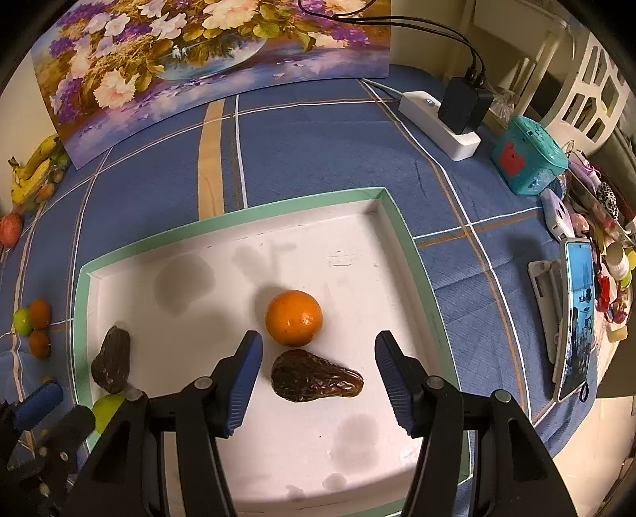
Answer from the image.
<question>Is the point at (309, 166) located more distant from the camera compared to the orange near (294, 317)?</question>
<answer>yep</answer>
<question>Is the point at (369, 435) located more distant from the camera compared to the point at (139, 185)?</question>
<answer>nope</answer>
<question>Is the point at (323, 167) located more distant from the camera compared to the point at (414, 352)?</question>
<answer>yep</answer>
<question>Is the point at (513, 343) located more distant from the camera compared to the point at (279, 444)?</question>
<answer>yep</answer>
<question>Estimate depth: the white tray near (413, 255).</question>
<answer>Depth: 158 mm.</answer>
